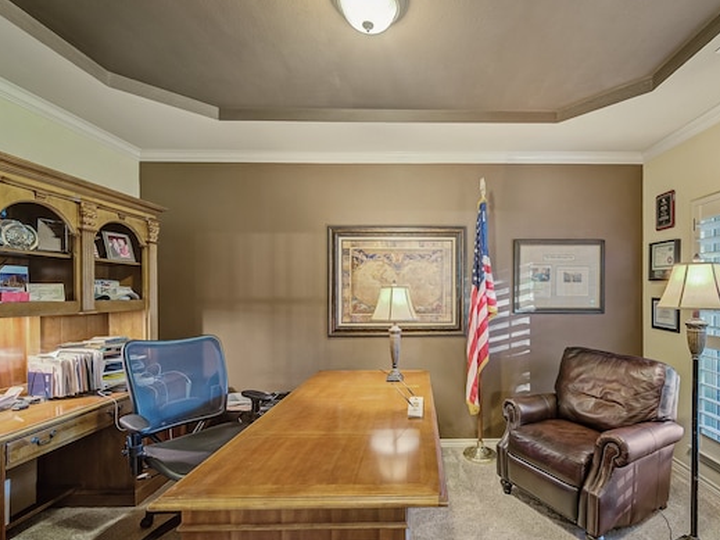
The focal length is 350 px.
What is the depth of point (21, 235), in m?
1.961
